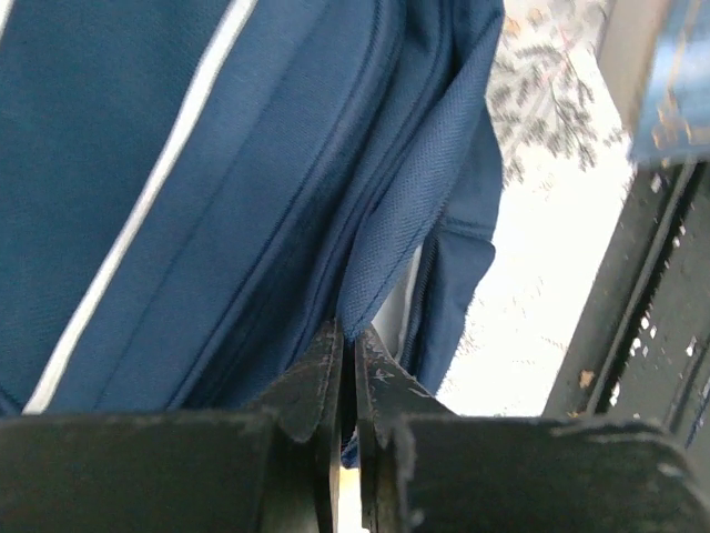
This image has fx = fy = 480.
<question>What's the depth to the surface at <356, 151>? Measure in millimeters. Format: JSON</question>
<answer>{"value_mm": 159}</answer>
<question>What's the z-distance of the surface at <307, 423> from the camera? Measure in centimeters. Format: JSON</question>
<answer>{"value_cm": 7.1}</answer>
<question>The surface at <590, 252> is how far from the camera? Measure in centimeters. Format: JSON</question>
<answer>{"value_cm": 31.3}</answer>
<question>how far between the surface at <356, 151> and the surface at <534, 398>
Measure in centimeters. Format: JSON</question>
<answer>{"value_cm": 23.6}</answer>
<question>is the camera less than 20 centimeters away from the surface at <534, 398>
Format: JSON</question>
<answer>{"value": false}</answer>
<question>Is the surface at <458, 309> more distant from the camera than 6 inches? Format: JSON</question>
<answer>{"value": true}</answer>
